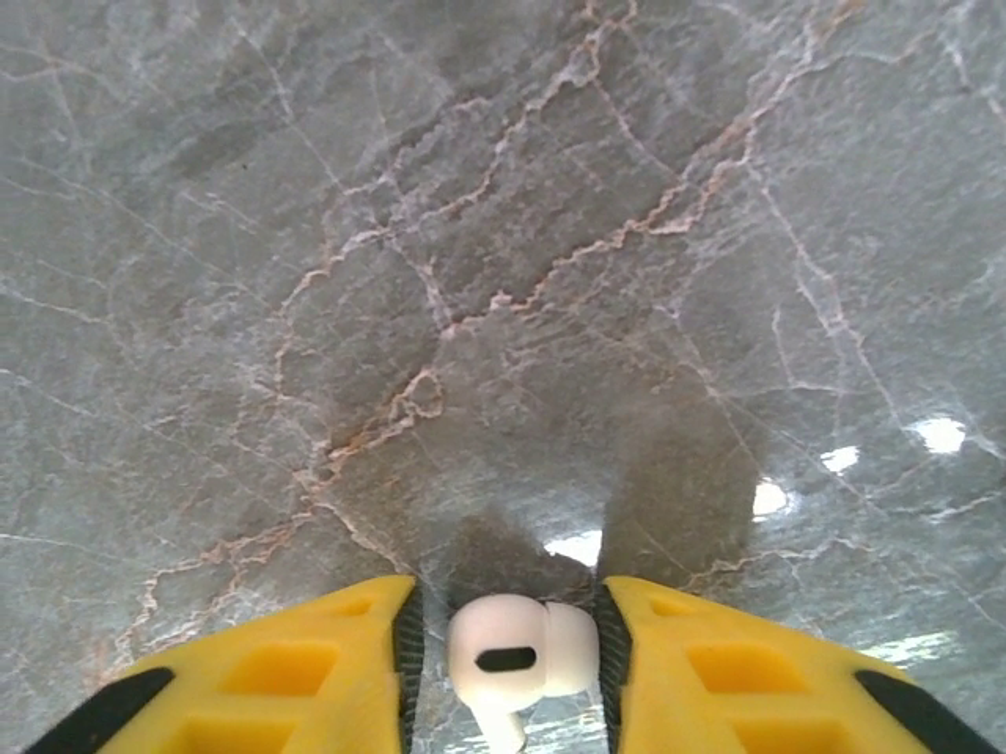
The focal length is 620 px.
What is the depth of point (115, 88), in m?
0.07
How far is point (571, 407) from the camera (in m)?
0.08
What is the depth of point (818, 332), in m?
0.07
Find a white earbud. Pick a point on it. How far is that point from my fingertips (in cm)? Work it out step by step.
Where the fingertips would meet: pixel (511, 602), depth ≈ 9.3 cm
White earbud: pixel (519, 651), depth ≈ 8.5 cm
Forward = object depth − fingertip depth = 8.5 − 9.3 = -0.8 cm
Right of the fingertips ≈ 0.1 cm
Down from the fingertips ≈ 0.4 cm
Straight-line distance = √(forward² + right² + down²) = √((-0.8)² + 0.1² + 0.4²) = 0.9 cm
